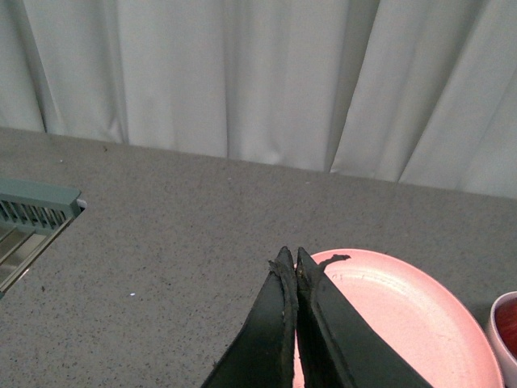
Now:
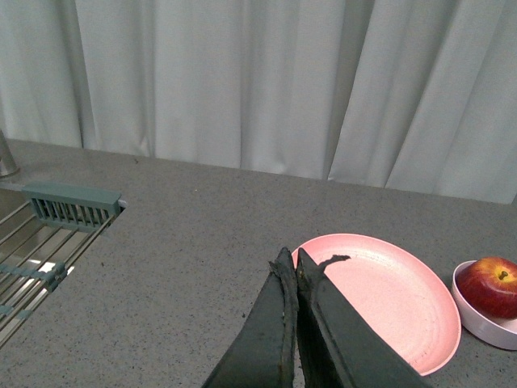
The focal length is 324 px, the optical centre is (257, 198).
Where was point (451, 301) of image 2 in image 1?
[486, 348]
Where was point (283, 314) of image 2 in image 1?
on the gripper
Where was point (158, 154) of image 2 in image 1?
[132, 140]
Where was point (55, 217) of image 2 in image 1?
[6, 217]
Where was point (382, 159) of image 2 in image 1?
[397, 149]
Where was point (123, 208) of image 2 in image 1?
[82, 208]
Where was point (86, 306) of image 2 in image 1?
[11, 351]
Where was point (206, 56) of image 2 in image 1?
[179, 19]
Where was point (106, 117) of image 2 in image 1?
[67, 97]
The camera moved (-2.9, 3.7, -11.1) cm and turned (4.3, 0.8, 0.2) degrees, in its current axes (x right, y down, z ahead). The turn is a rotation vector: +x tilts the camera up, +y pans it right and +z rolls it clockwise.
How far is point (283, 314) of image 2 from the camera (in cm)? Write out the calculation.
Match in image 1: it moves with the camera, so can't triangulate
Estimated depth ≈ 7.1 cm
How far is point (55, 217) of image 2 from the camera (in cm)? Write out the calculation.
Match in image 1: (6, 217)
Lens distortion: small
Corrected for the turn = (6, 217) rotated by (-4.3, -0.8, -0.2) degrees = (-3, 243)
Parallax in x = -3 − 55 = -58 px
Pixels from centre = -3 − 257 = -260 px
Depth = (focal length × move right − pixels from centre × move ahead) / parallax = (324 × (-2.9) − (-260) × (-11.1)) / (-58) = (-939.6 − 2886) / (-58) = -3825.6 / (-58) = 66.0 cm
